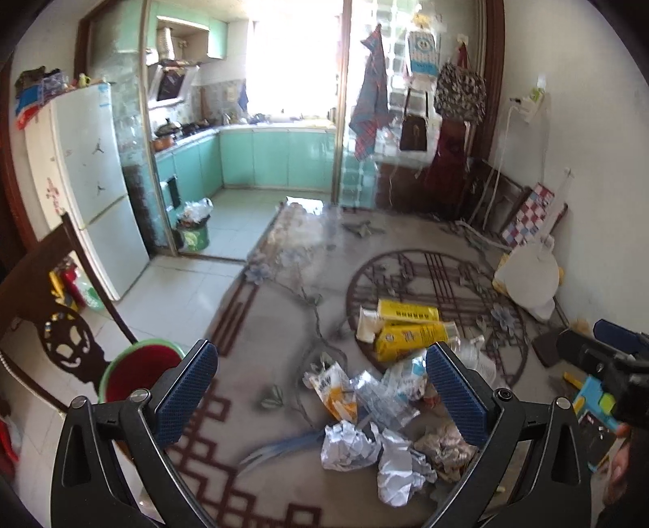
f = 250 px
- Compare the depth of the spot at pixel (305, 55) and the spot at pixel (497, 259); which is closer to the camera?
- That's the spot at pixel (497, 259).
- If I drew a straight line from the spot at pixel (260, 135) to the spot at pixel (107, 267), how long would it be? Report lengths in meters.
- 2.01 m
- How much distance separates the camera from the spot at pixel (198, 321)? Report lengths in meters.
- I'd say 1.29 m.
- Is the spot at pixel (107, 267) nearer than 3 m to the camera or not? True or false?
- True
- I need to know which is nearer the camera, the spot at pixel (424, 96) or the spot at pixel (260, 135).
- the spot at pixel (424, 96)
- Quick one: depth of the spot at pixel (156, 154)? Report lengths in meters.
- It's about 1.53 m away.
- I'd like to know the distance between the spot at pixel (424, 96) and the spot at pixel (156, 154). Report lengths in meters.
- Approximately 1.91 m.
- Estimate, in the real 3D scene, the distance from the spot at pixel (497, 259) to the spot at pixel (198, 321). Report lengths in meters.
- approx 1.45 m
